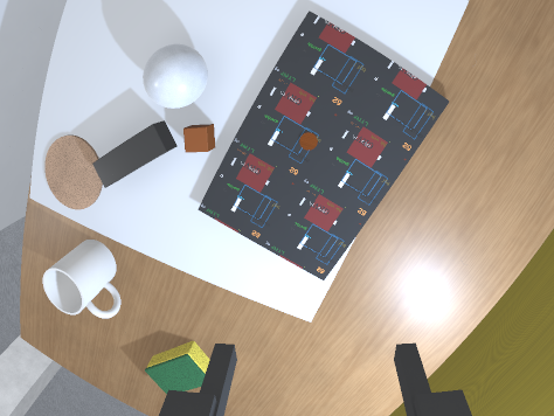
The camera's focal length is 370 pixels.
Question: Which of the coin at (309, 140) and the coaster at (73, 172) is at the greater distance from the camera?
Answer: The coaster

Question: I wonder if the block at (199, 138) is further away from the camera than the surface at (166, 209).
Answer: No

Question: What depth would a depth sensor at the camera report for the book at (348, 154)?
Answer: 14.8 inches

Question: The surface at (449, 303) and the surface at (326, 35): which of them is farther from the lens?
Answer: The surface at (449, 303)

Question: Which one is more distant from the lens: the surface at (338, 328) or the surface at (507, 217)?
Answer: The surface at (338, 328)

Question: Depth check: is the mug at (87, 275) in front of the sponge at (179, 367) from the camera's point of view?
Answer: Yes

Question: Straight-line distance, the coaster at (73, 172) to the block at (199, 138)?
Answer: 7.8 inches

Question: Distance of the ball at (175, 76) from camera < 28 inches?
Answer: Yes

